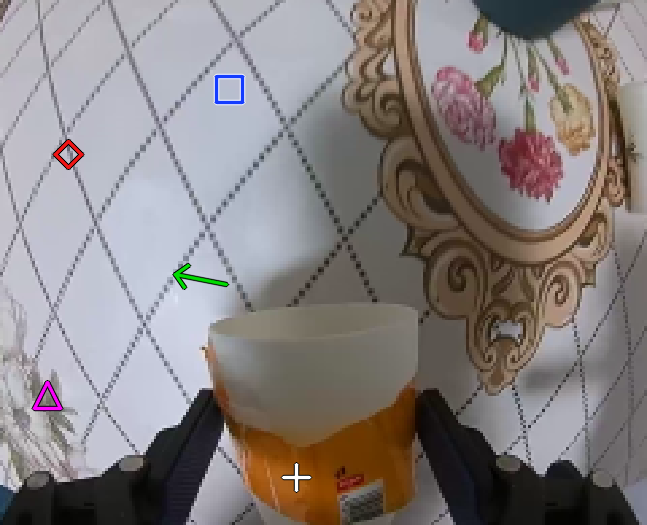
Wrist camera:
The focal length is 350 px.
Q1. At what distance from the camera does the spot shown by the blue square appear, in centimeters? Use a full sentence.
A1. The camera sees the spot shown by the blue square at a depth of 16.7cm.

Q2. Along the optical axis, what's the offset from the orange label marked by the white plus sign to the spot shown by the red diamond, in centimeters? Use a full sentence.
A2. Depth-wise, the spot shown by the red diamond exceeds the orange label marked by the white plus sign by 7.6cm.

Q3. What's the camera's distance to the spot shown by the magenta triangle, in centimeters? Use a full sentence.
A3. The camera sees the spot shown by the magenta triangle at a depth of 17.0cm.

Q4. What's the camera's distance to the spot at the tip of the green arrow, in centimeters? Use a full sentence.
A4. The spot at the tip of the green arrow is at a depth of 17.2cm.

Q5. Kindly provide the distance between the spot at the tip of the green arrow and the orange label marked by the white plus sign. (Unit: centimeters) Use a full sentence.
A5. The Euclidean distance from the spot at the tip of the green arrow to the orange label marked by the white plus sign measures 12.4cm.

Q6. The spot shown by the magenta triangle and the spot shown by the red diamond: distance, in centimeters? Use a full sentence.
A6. The spot shown by the red diamond lies at a distance from the spot shown by the magenta triangle of about 16.1cm.

